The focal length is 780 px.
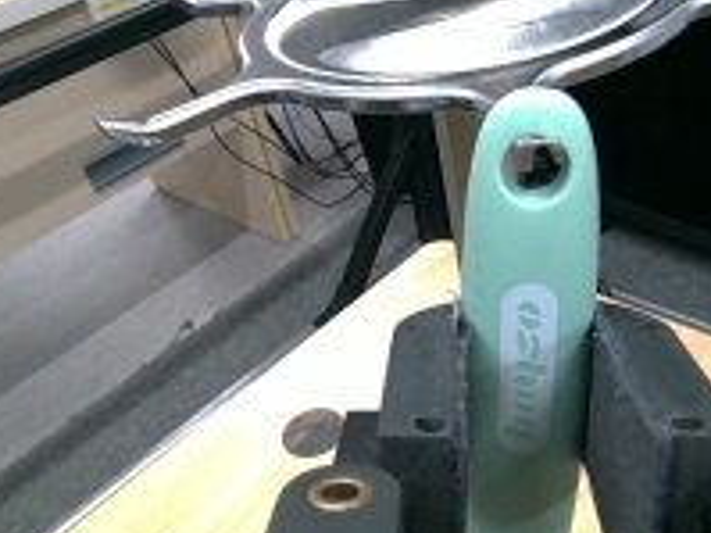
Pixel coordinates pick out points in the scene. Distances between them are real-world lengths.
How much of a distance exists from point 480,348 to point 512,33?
0.166 feet

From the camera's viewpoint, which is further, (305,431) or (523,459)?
(305,431)

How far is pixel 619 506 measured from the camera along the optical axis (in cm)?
8.6

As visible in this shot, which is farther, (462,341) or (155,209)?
(155,209)

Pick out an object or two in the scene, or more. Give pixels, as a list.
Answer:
- crown prong (169, 119)

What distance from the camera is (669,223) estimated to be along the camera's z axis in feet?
5.384

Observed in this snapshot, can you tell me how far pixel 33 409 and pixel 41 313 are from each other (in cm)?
34.6

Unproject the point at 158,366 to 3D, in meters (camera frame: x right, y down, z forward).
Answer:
(-0.415, 0.217, 1.709)

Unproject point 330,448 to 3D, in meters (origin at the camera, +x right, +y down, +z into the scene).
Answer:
(-0.018, 0.137, 0.581)

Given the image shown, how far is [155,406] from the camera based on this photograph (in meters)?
1.608

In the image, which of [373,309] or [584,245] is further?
[373,309]

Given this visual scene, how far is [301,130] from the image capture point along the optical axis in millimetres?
2283

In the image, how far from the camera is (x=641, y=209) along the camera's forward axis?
168.2 cm

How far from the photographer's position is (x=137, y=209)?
2.291 m

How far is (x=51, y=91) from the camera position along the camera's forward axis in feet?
4.928

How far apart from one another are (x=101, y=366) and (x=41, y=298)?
37.3 centimetres

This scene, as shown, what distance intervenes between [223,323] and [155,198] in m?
0.686

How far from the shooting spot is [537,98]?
0.297ft
